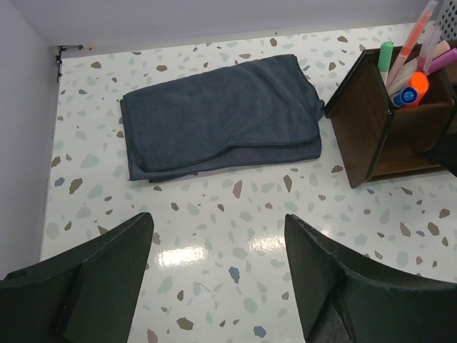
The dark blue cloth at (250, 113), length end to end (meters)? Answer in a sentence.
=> A ruler laid along the dark blue cloth at (250, 113) would read about 0.312 m.
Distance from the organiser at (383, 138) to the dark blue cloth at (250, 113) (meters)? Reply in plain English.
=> Straight-line distance, the dark blue cloth at (250, 113) to the organiser at (383, 138): 0.195 m.
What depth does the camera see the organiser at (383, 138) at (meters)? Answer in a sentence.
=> The estimated depth of the organiser at (383, 138) from the camera is 0.316 m.
